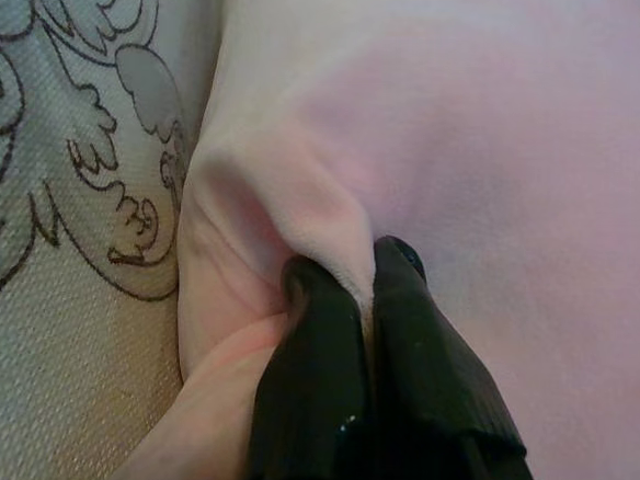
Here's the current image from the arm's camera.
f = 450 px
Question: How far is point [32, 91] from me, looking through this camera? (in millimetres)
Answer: about 111 millimetres

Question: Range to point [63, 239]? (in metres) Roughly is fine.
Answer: about 0.12 metres

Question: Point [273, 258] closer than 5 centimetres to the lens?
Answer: no

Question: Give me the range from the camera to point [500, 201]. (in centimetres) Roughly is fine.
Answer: about 11 centimetres

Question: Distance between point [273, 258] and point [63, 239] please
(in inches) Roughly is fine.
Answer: about 2 inches

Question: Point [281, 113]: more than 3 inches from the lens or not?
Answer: yes

